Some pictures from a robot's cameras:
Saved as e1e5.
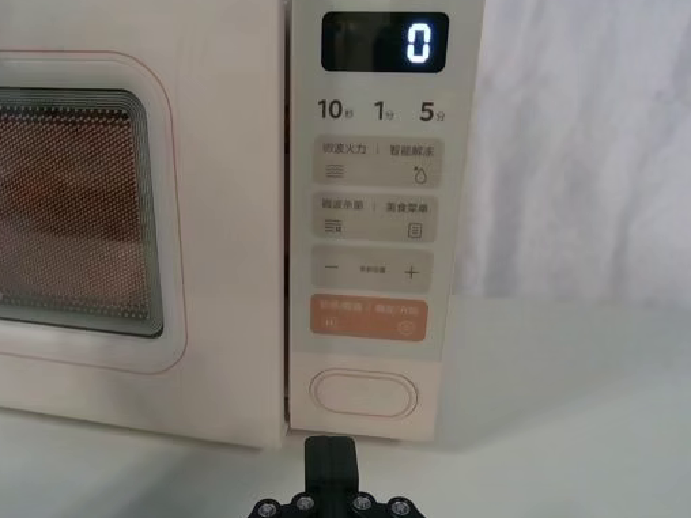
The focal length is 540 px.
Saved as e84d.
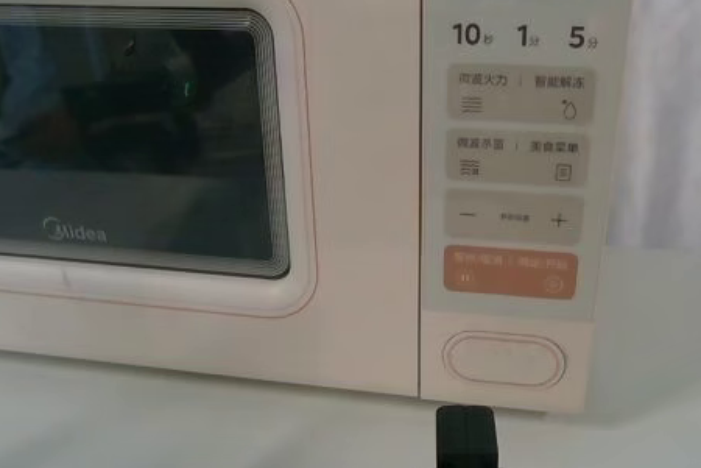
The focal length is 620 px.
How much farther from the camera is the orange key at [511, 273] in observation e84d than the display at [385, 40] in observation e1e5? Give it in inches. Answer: 1.9 inches
